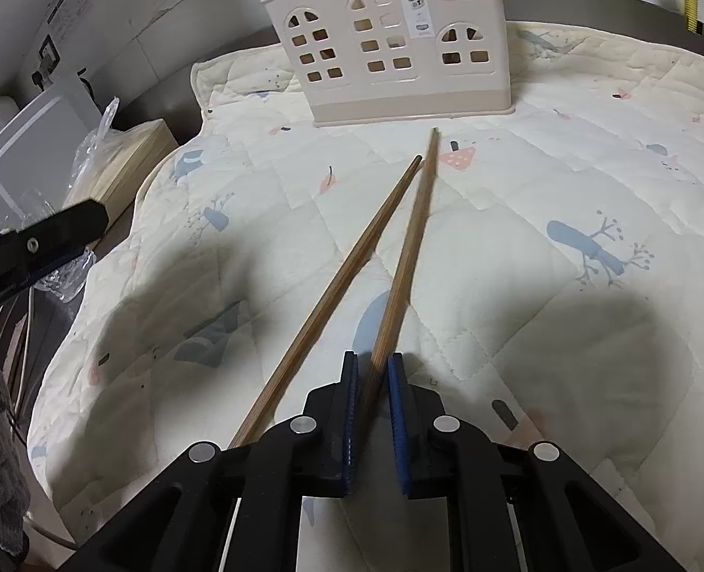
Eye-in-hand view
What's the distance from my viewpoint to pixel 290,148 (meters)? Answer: ~0.280m
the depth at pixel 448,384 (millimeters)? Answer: ~116mm
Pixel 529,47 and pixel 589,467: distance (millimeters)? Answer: ~358mm
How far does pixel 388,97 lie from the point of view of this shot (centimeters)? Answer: ~24.3cm
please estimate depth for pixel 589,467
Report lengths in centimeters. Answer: ~7.8cm
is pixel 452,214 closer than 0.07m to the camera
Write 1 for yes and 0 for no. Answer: 0
